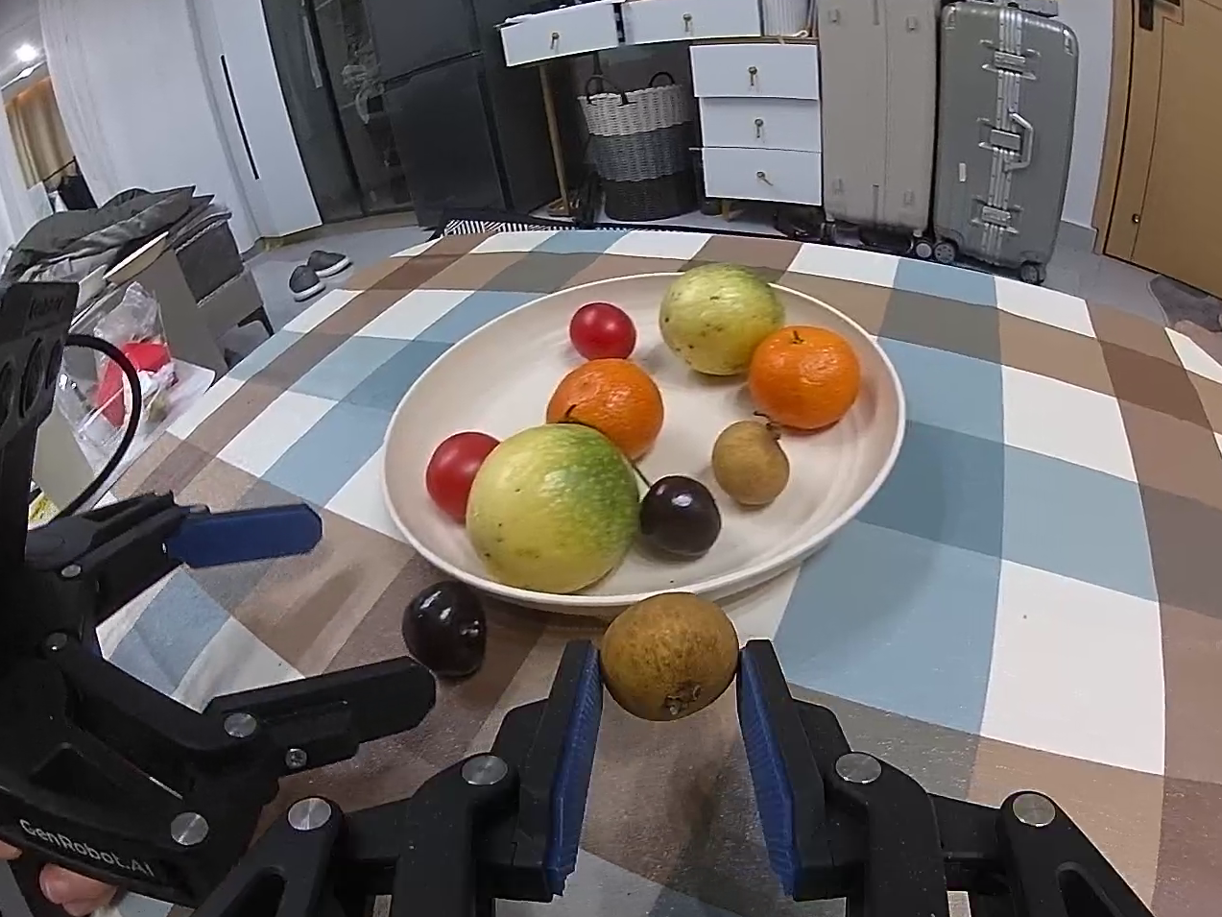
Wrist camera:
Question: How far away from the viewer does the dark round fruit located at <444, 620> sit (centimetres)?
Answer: That's 15.3 cm.

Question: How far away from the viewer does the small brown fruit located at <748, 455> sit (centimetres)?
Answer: That's 18.2 cm.

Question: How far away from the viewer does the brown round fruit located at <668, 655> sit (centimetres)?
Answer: That's 11.2 cm.

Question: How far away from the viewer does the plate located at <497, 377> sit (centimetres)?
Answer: That's 26.4 cm.

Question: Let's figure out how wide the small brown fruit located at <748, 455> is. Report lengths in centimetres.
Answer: My estimate is 2.3 cm.

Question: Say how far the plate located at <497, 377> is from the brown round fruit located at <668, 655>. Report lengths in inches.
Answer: Around 7.7 in.

